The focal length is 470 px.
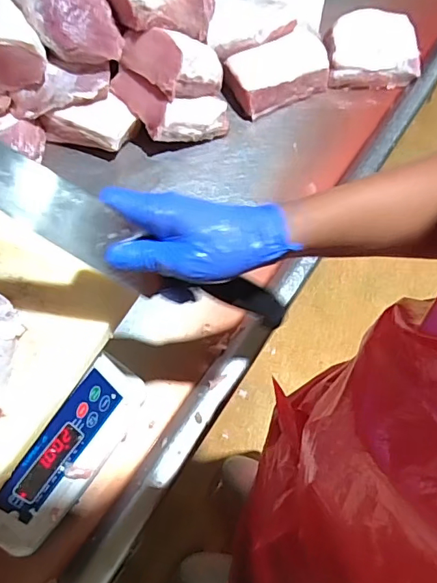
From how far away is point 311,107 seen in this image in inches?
34.80

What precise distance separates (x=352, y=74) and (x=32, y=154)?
0.578 metres

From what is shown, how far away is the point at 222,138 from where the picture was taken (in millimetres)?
828

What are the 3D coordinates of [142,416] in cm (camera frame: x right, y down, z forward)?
(-9.7, 15.9, 58.3)

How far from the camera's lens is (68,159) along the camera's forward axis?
0.800m

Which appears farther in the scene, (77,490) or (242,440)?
(242,440)

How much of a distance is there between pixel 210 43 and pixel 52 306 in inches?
23.23

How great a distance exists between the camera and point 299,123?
861mm

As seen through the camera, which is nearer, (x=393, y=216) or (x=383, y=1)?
(x=393, y=216)

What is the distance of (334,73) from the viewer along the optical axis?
899 mm

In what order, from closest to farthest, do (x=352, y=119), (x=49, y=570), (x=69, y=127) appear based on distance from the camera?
(x=49, y=570), (x=69, y=127), (x=352, y=119)

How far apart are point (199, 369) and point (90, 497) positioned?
0.682 feet

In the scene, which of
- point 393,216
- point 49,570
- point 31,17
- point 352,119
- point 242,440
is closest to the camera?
point 393,216

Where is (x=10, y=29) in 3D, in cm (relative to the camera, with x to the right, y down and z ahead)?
(-30.5, -38.1, 68.6)

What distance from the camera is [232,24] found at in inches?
33.10

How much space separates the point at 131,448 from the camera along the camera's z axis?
1.855 feet

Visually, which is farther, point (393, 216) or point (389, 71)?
point (389, 71)

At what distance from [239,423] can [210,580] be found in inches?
17.07

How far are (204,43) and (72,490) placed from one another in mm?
711

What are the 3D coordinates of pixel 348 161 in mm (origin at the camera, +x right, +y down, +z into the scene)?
(210, -212, 828)

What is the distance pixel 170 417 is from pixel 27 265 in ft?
0.842

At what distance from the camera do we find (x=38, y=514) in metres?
0.464

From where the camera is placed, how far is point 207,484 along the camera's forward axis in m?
1.332
